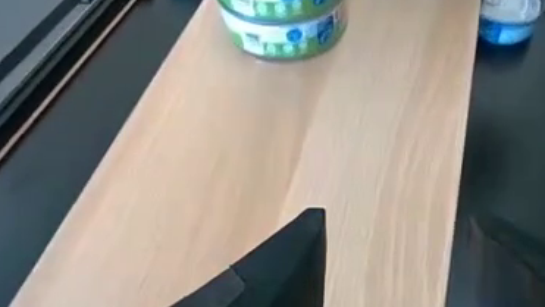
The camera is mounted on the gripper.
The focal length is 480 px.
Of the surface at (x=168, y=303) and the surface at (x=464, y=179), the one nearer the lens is the surface at (x=168, y=303).
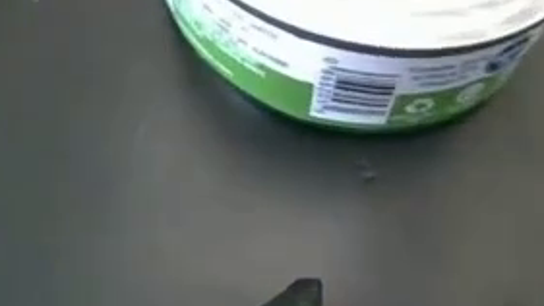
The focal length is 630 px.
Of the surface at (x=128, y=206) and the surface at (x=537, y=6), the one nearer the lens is the surface at (x=537, y=6).
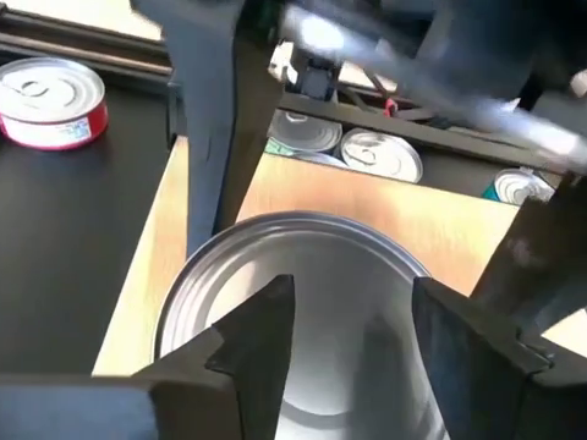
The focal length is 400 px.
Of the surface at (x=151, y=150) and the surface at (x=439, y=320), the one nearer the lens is the surface at (x=439, y=320).
